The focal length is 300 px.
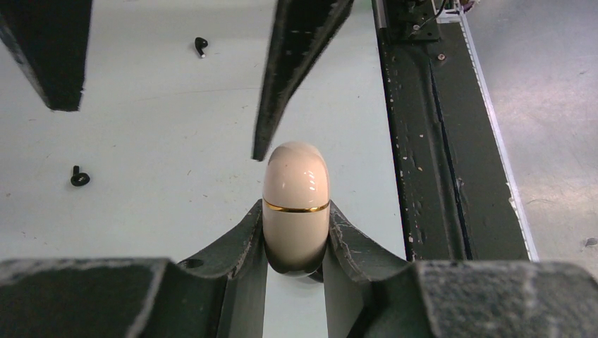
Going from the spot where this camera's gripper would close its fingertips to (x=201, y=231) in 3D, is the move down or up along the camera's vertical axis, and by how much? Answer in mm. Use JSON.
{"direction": "down", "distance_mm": 48}

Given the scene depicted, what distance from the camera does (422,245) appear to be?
1.037ft

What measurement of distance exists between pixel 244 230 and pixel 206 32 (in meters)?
0.43

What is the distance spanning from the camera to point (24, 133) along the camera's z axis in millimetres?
388

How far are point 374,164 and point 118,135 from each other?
1.051 feet

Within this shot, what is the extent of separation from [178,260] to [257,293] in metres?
0.25

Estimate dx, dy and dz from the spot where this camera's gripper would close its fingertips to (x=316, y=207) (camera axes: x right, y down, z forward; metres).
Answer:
(0.007, -0.007, -0.055)

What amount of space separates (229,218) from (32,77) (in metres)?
0.24

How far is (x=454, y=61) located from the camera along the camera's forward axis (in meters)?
0.41

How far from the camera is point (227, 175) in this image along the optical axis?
0.36 meters

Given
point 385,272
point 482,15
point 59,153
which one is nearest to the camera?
point 385,272

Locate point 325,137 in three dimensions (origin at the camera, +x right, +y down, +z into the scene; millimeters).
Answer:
(30, -39, 374)

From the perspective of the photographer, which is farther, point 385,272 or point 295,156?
point 295,156

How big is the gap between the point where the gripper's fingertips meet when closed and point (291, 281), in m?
0.18

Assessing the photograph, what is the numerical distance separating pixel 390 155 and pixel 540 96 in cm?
21.7

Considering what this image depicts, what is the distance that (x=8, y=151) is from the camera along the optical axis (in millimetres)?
377

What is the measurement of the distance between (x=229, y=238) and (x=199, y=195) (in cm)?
26.6

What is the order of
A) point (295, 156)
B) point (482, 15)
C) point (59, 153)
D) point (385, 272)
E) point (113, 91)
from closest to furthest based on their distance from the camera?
point (385, 272), point (295, 156), point (59, 153), point (113, 91), point (482, 15)

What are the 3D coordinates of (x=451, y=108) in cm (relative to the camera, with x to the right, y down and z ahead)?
(19.0, -7.7, 38.2)

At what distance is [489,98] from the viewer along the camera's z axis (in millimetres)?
388

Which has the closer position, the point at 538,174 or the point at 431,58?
the point at 538,174

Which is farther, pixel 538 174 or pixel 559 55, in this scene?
pixel 559 55

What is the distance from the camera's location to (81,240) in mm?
328

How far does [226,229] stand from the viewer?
0.33 m

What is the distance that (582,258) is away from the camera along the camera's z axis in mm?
305

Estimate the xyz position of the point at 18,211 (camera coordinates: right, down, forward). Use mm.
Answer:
(-323, 48, 344)

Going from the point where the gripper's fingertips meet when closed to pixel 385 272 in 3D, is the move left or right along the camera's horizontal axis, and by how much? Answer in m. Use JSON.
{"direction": "right", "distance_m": 0.020}
